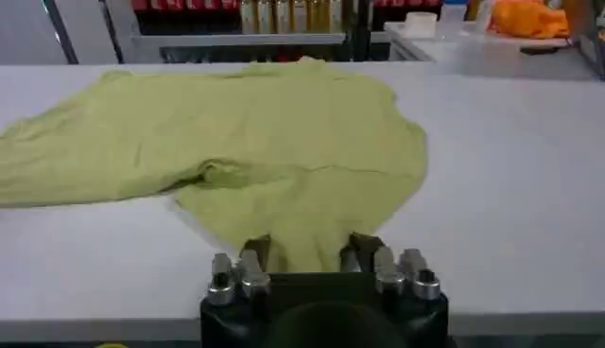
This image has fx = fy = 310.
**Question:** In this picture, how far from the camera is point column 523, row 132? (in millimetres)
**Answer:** approximately 391 millimeters

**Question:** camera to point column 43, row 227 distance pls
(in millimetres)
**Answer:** approximately 239 millimeters

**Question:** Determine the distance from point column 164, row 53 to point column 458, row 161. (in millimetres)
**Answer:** approximately 1483 millimeters

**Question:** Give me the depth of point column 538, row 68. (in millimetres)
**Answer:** approximately 644 millimeters

